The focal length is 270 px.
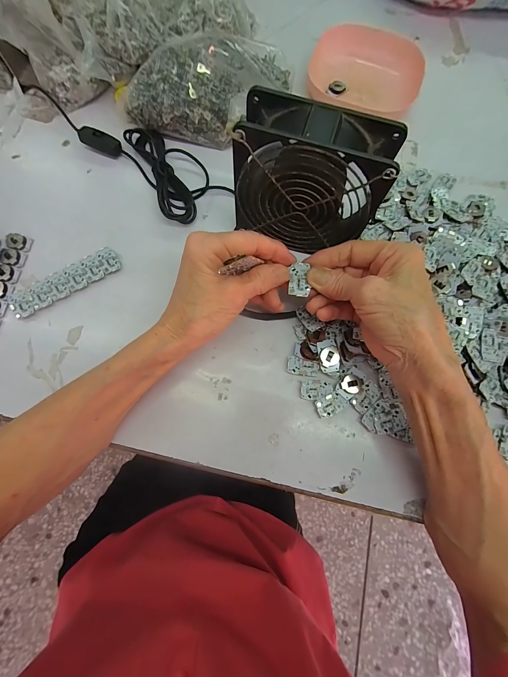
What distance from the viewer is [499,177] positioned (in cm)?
33.5

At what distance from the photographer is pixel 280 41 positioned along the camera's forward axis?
0.398 metres

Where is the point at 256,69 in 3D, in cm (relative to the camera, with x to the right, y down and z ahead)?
(0.3, -30.7, 31.2)

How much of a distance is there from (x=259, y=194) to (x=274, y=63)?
22.4 cm

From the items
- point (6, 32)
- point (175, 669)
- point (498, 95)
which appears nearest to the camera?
point (175, 669)

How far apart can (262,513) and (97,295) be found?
0.344 metres

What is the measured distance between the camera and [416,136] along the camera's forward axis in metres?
0.344

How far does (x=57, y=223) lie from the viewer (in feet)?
0.962

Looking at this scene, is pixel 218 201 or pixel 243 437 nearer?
pixel 243 437

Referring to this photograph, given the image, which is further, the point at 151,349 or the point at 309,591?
the point at 309,591

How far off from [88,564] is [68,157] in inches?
19.07

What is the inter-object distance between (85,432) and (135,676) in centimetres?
16.2

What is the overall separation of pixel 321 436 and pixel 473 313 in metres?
0.182

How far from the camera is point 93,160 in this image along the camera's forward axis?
1.038 feet

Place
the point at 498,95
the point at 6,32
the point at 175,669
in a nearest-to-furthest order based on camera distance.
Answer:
the point at 175,669, the point at 6,32, the point at 498,95

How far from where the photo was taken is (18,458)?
19.0cm

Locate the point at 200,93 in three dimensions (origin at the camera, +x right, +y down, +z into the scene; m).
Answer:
(-0.058, -0.266, 0.297)

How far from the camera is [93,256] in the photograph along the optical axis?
0.919 ft

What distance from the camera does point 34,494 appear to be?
0.202 metres

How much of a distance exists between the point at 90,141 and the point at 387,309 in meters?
0.364

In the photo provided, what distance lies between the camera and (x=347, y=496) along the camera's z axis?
0.769ft

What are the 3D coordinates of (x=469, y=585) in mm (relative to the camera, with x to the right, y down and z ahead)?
(157, 180, 200)

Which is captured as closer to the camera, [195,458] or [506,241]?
[195,458]
